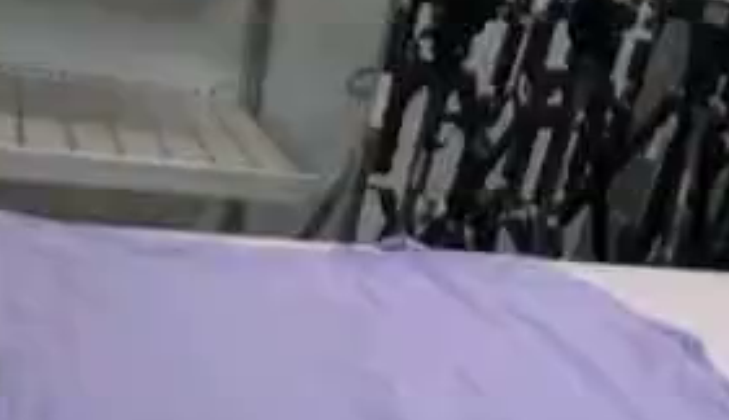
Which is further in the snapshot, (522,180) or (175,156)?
(522,180)

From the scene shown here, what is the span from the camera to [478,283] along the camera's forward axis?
0.75 m

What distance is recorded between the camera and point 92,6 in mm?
1321

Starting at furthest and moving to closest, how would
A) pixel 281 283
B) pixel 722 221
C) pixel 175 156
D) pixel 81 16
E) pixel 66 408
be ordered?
pixel 722 221 > pixel 81 16 > pixel 175 156 > pixel 281 283 > pixel 66 408

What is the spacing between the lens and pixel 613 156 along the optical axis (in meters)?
1.69

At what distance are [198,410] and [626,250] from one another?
1.38 metres

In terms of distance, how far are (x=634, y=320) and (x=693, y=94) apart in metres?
0.94

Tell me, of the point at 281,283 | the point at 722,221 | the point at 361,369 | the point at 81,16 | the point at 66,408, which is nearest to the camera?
the point at 66,408

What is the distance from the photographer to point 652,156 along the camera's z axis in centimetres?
181.8

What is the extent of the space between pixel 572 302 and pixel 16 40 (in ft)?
3.10

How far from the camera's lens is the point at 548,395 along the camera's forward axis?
0.58 meters

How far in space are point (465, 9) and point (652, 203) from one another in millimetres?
600

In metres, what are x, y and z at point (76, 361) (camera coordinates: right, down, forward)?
(-0.167, 0.088, 0.484)

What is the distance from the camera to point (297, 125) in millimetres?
1512

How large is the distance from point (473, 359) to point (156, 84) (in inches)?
37.19

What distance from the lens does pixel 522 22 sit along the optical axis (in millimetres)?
1205

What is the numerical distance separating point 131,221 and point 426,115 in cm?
51.4

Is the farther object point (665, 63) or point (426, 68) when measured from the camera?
point (665, 63)

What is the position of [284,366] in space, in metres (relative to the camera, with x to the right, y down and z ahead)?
(-0.052, 0.100, 0.539)

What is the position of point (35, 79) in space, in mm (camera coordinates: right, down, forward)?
(-488, -191, 1280)

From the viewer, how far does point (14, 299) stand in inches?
21.08

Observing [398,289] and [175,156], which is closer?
[398,289]

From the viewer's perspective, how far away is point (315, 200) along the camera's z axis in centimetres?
114.8
